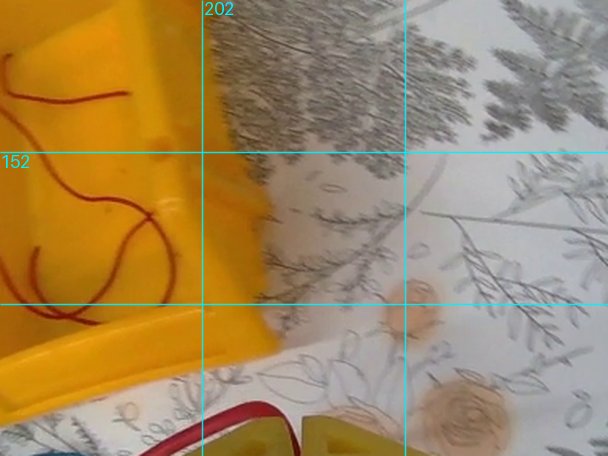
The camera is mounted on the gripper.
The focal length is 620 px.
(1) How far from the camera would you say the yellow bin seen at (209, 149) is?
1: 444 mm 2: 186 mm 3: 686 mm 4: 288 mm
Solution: 2
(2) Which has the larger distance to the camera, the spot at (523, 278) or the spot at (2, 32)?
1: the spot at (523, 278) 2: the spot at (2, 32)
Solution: 2
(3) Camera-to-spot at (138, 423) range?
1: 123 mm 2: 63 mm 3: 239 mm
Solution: 3
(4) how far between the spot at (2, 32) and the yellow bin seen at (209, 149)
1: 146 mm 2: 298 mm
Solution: 1
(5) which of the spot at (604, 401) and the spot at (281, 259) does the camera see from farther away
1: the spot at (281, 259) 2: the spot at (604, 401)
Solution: 1
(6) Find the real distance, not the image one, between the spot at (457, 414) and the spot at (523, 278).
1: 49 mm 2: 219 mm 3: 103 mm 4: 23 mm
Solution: 1
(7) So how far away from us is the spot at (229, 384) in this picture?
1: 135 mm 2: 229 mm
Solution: 2
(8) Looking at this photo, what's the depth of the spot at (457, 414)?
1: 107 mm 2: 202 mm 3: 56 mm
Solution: 2
